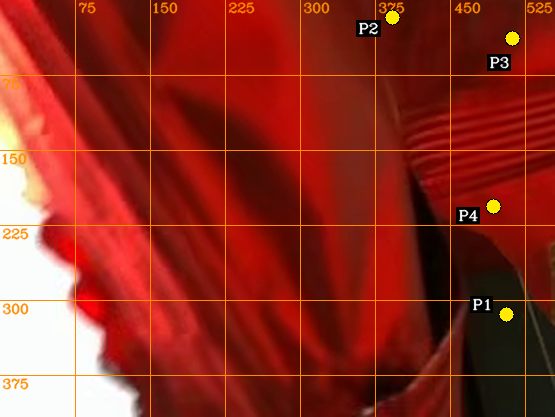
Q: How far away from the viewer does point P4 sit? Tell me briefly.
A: The depth is 104 mm.
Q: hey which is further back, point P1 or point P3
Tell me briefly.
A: Point P3, by depth.
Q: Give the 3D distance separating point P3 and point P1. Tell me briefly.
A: About 44 mm, straight-line.
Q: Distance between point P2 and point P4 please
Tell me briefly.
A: Somewhere around 27 mm.
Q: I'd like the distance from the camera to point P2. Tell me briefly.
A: Roughly 98 mm from the viewpoint.
